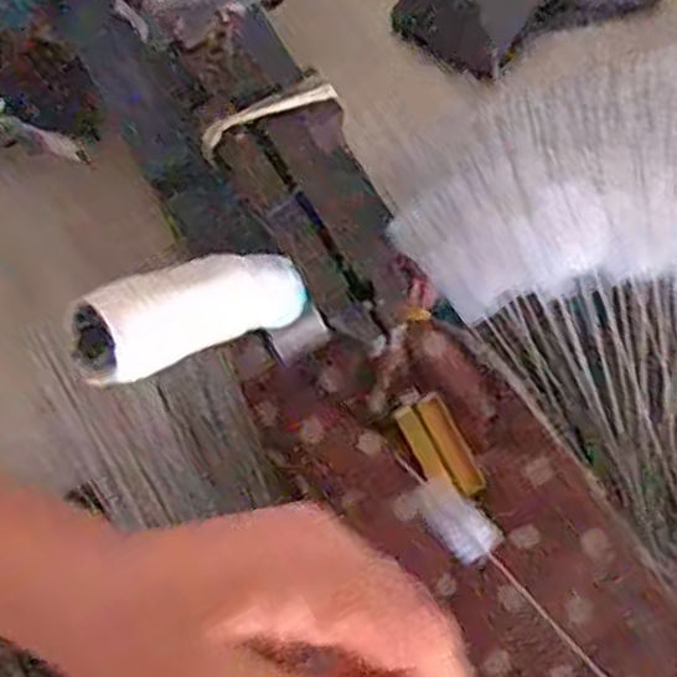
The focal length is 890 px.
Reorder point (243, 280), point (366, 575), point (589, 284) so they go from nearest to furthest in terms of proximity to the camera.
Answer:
point (366, 575)
point (243, 280)
point (589, 284)

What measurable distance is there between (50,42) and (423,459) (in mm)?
286

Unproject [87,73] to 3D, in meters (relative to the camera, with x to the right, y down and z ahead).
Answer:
(-0.137, -0.144, 0.488)

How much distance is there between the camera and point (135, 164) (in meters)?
0.54

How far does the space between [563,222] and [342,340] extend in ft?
0.37

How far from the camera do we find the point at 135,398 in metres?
0.49

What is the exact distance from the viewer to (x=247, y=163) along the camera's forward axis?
1.180ft

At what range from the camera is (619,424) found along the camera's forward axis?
418 millimetres

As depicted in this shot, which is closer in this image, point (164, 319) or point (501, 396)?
point (164, 319)

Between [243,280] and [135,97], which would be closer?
[243,280]

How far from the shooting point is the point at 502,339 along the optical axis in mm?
423

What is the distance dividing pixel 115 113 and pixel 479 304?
24.4cm

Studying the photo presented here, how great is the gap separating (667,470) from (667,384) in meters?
0.05

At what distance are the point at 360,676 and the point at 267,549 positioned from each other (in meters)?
0.04

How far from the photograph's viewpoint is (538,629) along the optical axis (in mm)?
390

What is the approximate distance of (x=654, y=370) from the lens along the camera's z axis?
0.40m

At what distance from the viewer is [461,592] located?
0.41 m

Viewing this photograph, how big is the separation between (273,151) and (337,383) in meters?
0.12

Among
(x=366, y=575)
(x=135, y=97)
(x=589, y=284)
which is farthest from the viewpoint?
(x=135, y=97)

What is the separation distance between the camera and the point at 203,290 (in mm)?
262

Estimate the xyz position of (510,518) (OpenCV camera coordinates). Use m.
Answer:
(0.078, 0.082, 0.406)

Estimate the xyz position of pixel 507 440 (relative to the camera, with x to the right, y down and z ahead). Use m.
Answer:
(0.078, 0.047, 0.413)

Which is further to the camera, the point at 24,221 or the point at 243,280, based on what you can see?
the point at 24,221
